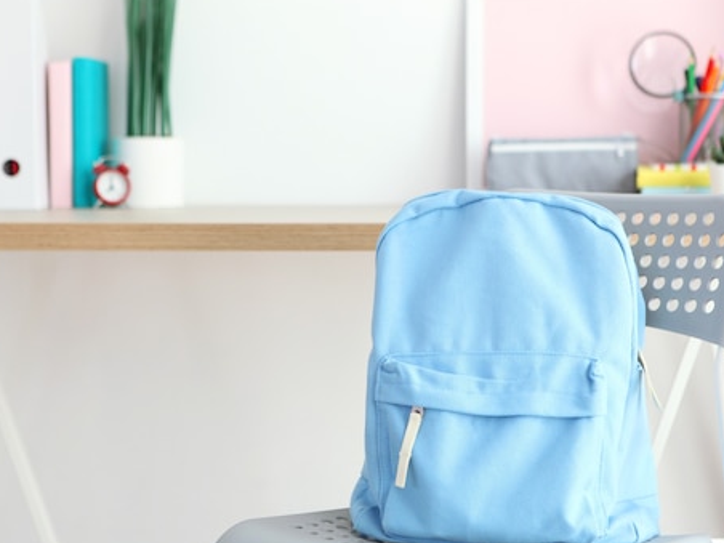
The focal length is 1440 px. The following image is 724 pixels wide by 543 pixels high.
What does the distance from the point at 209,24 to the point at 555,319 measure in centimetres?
113

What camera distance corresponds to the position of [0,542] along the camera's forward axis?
2529 millimetres

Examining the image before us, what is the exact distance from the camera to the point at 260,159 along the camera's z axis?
2.41m

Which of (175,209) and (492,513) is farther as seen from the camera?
(175,209)

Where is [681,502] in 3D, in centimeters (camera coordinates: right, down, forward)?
(53, 38, 240)

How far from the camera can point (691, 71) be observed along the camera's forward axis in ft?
7.14

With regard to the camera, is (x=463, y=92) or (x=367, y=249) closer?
(x=367, y=249)

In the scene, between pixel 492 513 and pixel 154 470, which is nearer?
pixel 492 513

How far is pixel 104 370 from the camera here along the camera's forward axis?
2489mm

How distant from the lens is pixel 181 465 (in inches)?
97.8

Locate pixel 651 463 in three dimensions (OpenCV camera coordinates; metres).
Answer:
(0.31, 0.20, 1.53)

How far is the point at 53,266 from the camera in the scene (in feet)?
8.18

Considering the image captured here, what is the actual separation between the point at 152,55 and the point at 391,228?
3.08ft

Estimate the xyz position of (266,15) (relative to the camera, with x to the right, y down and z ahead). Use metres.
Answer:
(-0.16, -0.43, 2.39)

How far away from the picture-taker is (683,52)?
7.55 feet

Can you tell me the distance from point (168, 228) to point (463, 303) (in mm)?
555

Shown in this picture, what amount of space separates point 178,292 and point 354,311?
0.31m

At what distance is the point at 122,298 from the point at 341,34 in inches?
23.1

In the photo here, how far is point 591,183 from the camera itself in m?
2.25

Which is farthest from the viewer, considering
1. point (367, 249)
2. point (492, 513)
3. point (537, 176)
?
point (537, 176)

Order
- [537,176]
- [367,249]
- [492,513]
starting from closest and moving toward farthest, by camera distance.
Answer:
[492,513] < [367,249] < [537,176]

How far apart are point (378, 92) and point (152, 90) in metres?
0.37

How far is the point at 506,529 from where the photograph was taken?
1.42 meters
